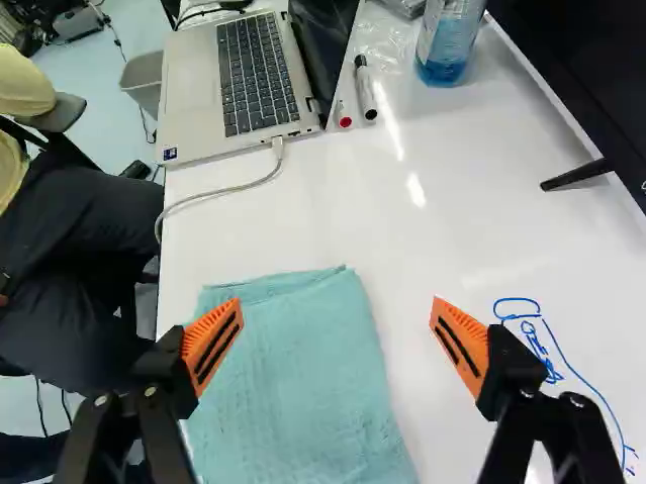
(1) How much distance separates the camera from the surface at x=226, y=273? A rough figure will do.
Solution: 27 centimeters.
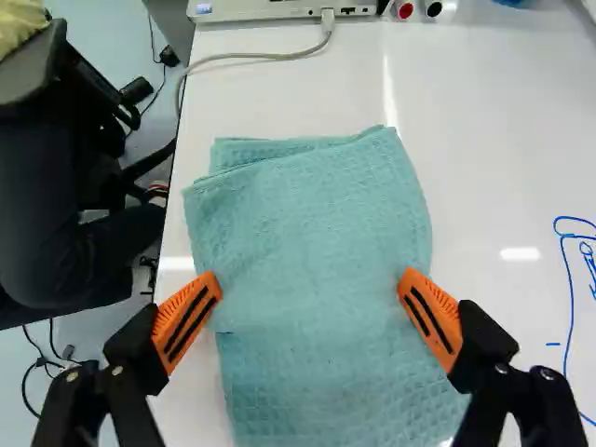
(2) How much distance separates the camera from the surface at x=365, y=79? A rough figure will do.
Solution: 23 centimeters.
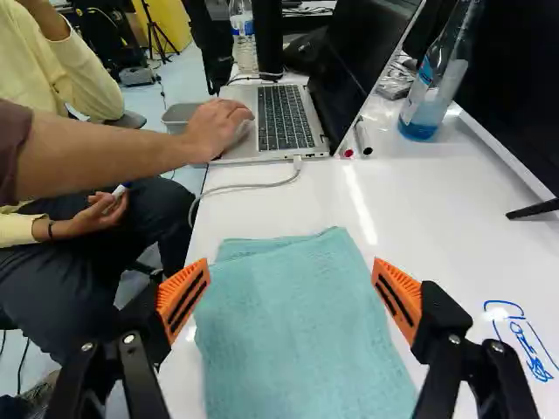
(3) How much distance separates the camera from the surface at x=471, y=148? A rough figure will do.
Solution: 39 centimeters.
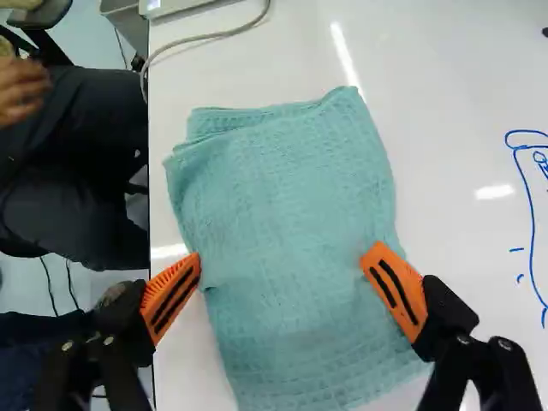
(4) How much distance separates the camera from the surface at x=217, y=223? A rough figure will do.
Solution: 13 centimeters.
